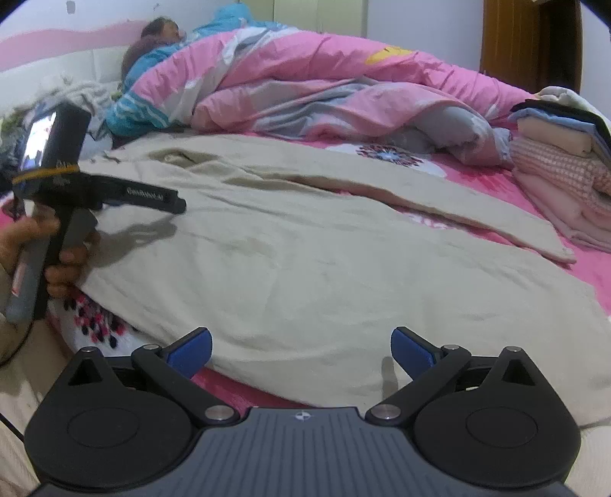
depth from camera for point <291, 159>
Around 17.3 in.

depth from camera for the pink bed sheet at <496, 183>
Around 18.8 in.

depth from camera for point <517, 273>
Around 8.3 in.

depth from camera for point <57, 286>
Around 7.4 in.

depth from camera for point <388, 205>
Around 12.3 in.

